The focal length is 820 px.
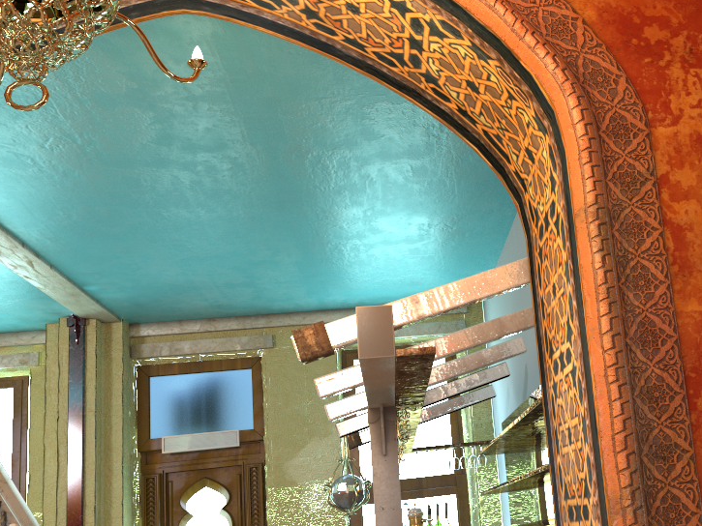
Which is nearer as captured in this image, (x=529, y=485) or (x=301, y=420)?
(x=529, y=485)

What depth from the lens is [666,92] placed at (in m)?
3.41

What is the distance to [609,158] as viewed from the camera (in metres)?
3.31

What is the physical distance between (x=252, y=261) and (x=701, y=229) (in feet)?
21.0

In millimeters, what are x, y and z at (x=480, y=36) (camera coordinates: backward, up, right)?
(-3690, 993, 552)

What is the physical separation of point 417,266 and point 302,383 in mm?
2457

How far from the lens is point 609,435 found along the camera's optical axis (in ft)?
9.60

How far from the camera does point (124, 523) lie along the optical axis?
10287 millimetres

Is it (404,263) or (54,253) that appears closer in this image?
(54,253)

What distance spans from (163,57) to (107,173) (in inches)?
70.0

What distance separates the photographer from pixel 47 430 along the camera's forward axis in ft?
34.8

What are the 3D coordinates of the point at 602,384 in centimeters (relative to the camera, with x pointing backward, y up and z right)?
(-300, -45, 95)

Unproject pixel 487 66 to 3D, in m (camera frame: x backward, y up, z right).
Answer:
(-3.83, 0.90, 0.61)

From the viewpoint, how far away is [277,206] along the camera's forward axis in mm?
7725

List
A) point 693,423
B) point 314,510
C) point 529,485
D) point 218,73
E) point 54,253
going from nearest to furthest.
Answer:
1. point 693,423
2. point 218,73
3. point 529,485
4. point 54,253
5. point 314,510

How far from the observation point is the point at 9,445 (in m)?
11.0

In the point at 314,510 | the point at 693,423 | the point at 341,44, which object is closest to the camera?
the point at 693,423

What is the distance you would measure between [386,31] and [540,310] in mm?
1580

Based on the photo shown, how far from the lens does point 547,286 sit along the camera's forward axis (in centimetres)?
390

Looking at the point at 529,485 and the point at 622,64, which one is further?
the point at 529,485

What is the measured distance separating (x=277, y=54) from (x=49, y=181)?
8.36 feet

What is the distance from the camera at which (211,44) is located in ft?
17.5

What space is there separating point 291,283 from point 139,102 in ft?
14.0
